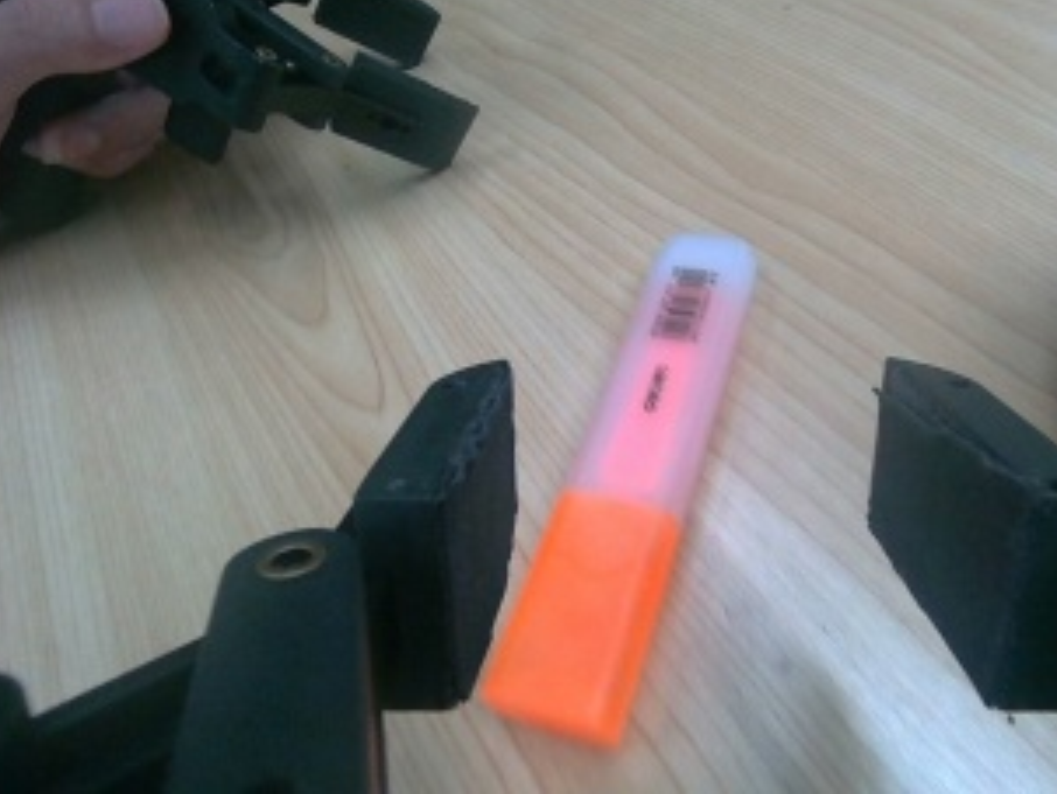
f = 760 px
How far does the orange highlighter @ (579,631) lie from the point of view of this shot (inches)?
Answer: 5.1
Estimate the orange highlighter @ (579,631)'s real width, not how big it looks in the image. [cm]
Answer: 2.3
